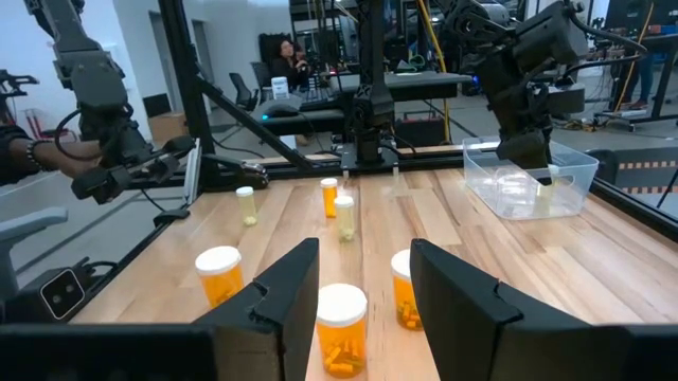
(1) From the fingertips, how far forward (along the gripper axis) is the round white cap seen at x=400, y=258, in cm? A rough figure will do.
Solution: Around 18 cm to go.
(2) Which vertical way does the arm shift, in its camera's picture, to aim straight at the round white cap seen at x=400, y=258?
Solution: Down, in the camera frame.
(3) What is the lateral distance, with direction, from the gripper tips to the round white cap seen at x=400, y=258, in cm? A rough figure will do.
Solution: Should be 5 cm to the right.
